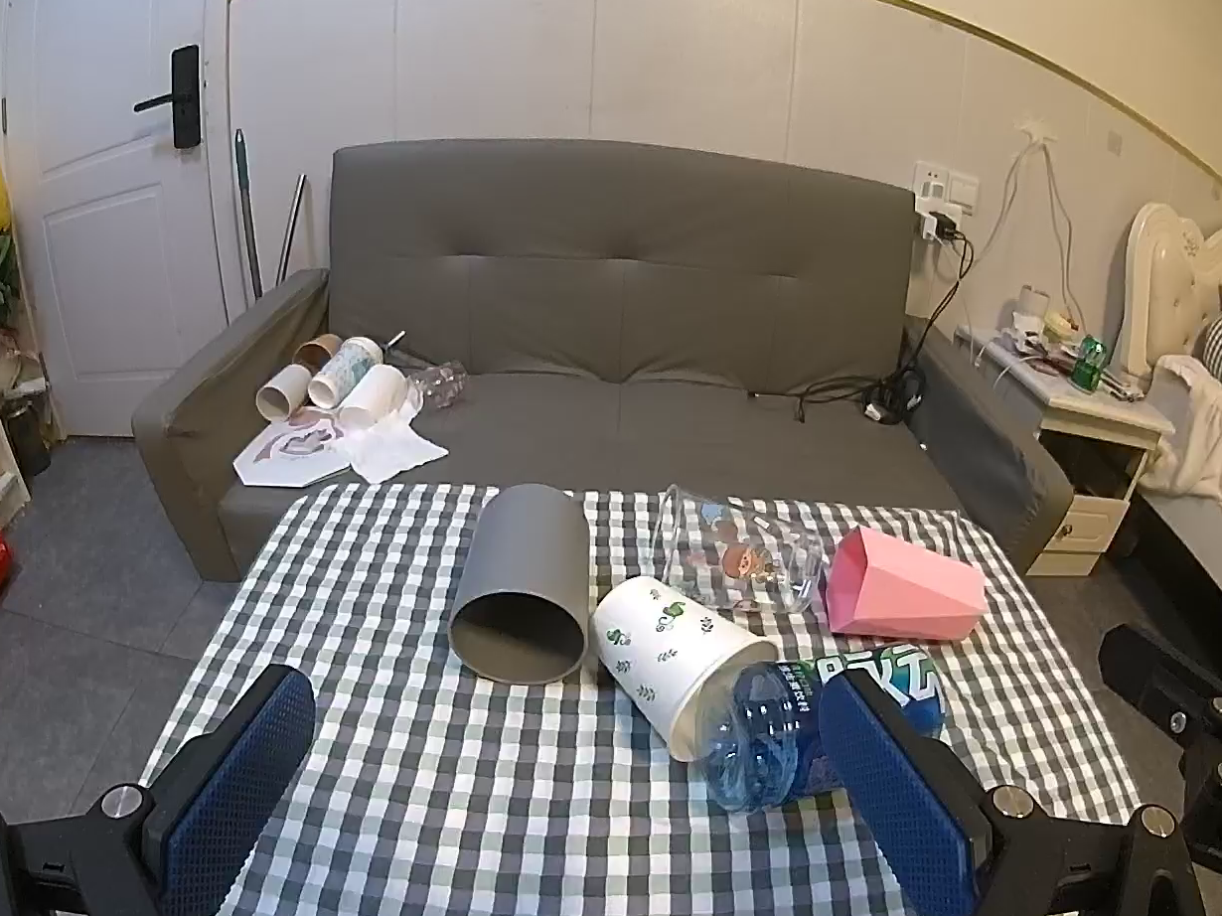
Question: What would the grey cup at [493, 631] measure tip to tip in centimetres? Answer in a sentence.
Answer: I'd guess 11.3 cm.

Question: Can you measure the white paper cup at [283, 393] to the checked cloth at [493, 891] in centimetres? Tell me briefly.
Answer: Best guess: 93.3 cm.

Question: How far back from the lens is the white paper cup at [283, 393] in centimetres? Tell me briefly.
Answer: Depth: 95.9 cm.

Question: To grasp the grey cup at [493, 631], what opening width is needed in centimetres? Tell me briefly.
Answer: The grey cup at [493, 631]: about 6.5 cm.

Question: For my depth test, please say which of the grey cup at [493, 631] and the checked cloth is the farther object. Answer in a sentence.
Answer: My answer is the grey cup.

